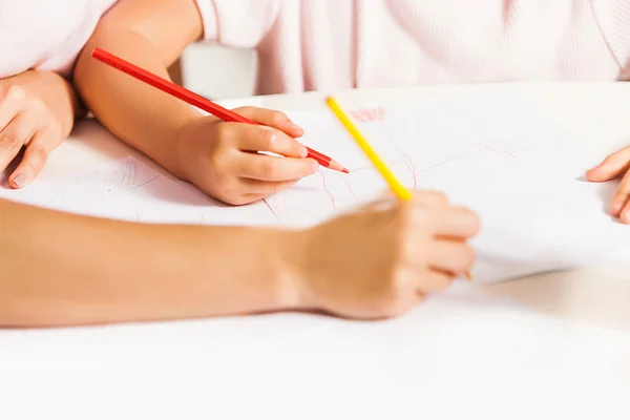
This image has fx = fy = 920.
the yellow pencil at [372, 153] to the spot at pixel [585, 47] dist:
35.5 cm.
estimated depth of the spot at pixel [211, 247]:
57.8 cm.
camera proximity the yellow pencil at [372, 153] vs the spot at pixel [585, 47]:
The yellow pencil at [372, 153].
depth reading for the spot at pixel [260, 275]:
56.5 cm.
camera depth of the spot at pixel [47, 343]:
55.0 cm.
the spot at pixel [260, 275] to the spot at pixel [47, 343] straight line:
13.3 cm.
